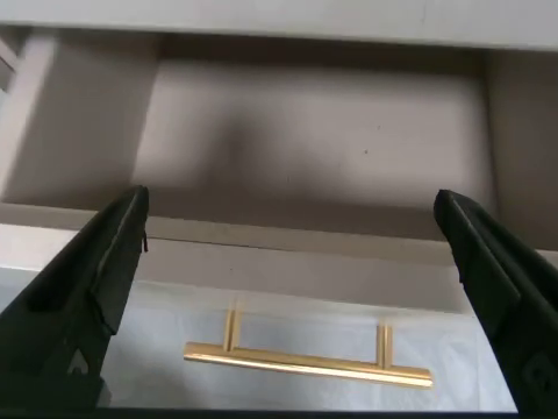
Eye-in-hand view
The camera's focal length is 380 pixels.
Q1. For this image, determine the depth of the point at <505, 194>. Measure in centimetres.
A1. Its depth is about 35.0cm.

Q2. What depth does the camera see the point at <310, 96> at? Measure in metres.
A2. Maybe 0.402m.

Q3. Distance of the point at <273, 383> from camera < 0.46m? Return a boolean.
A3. False

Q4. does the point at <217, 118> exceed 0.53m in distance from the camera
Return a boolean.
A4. False

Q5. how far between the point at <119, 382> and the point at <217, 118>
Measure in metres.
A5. It comes to 0.485m.

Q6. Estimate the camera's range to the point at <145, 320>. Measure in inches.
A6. Around 25.9in.

